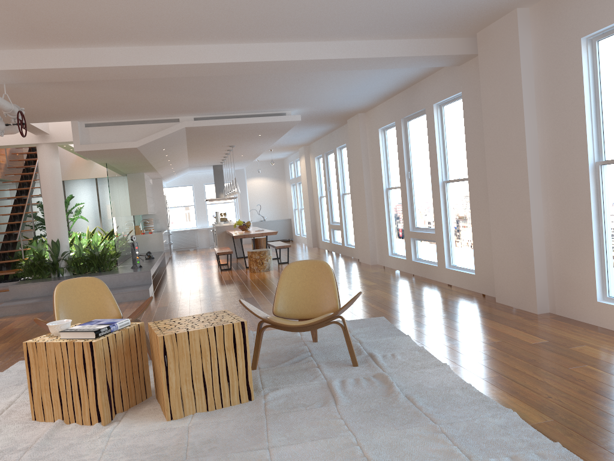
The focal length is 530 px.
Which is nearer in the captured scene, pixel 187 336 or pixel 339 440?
pixel 339 440

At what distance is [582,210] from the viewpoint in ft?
14.5

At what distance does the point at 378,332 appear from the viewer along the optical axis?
4797 millimetres

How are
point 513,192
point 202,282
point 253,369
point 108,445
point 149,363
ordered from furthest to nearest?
point 202,282 → point 513,192 → point 149,363 → point 253,369 → point 108,445

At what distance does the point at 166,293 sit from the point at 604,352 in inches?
250

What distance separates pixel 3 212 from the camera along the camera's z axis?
1116 cm

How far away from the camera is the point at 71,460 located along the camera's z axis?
276 cm

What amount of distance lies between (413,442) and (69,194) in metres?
12.2

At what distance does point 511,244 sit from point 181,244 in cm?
1392

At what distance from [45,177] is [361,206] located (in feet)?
17.8

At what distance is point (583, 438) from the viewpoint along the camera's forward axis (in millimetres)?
2517

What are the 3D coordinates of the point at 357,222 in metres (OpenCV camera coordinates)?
(0.95, -0.15, 10.13)

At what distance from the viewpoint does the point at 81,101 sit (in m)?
6.51

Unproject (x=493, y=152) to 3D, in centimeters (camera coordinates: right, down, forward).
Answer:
(189, -79, 539)

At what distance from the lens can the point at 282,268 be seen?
33.6ft

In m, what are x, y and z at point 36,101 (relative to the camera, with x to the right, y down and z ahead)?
(-3.22, -1.53, 6.33)

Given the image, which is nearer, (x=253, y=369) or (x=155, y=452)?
(x=155, y=452)

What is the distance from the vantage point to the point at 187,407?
3215mm

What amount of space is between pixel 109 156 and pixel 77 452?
265 inches

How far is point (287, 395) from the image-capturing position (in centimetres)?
343

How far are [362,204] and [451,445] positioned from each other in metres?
7.31

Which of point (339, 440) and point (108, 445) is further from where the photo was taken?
point (108, 445)

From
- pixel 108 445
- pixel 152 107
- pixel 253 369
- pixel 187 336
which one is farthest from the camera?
pixel 152 107
